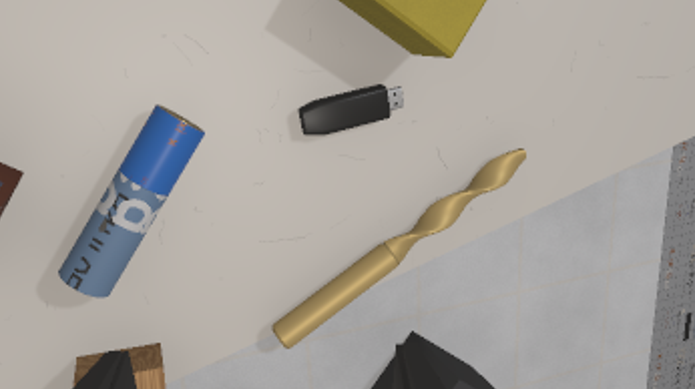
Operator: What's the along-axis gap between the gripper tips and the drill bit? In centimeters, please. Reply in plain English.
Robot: The gripper's remaining advance to be level with the drill bit is 10.8 cm.
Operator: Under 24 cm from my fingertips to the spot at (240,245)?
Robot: yes
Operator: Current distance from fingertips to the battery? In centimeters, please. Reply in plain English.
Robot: Measured at the fingertips, my distance to the battery is 9.5 cm.
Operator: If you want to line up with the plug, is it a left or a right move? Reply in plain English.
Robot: Horizontally, the plug is offset from the gripper to the right.
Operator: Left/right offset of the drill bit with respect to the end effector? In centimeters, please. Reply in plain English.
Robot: The left/right gap between the gripper fingers and the drill bit measures 4.1 cm right.
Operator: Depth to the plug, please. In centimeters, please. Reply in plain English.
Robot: Looking through the camera, the plug is about 21.4 cm away.
